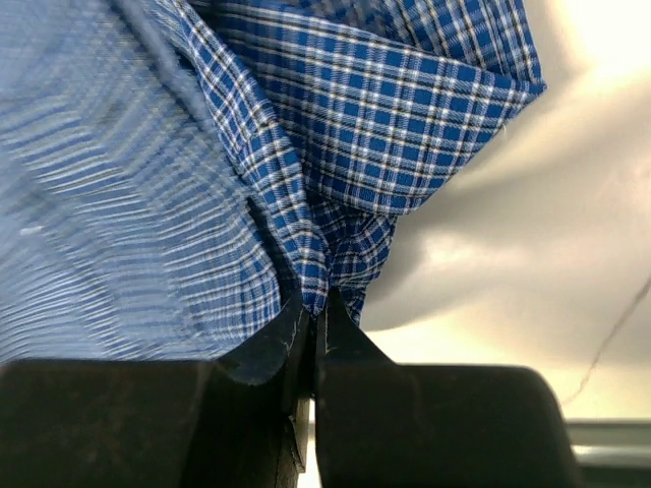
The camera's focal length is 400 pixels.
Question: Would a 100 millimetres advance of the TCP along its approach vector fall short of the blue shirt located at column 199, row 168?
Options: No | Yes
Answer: No

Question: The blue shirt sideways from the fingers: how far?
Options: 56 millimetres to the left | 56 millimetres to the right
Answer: 56 millimetres to the left

